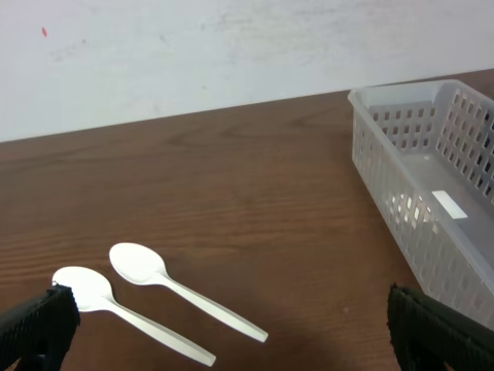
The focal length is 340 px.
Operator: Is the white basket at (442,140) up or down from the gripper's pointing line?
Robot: down
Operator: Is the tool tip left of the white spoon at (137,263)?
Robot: no
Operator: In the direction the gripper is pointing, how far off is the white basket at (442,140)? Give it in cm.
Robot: roughly 31.5 cm
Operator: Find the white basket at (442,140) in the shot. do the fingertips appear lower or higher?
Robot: lower
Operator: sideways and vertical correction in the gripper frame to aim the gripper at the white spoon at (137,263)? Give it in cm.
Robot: left: 8.6 cm / down: 13.5 cm
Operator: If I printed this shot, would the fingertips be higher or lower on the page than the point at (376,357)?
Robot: higher
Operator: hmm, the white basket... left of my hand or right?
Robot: right
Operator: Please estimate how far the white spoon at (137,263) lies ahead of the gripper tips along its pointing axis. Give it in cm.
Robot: roughly 18.3 cm
